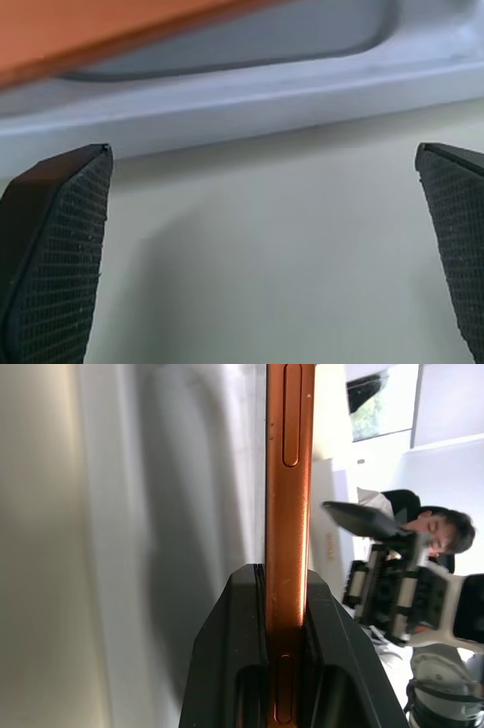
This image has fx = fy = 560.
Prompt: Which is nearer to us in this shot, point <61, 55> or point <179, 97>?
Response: point <61, 55>

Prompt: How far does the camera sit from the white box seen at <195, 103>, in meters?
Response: 0.136

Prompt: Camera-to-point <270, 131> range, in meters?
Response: 0.154

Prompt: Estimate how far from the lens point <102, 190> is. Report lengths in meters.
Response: 0.095

